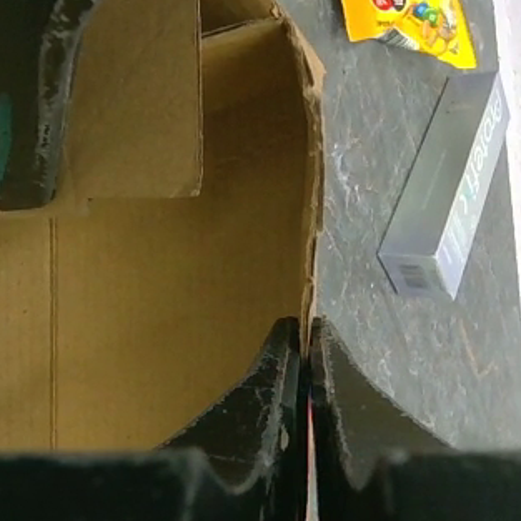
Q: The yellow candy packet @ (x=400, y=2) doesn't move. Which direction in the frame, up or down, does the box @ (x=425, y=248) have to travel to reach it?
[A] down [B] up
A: B
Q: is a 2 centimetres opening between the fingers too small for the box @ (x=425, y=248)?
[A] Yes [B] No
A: A
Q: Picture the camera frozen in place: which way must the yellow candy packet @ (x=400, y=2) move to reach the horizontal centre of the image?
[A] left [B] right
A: A
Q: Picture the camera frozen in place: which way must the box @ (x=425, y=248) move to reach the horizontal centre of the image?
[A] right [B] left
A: B
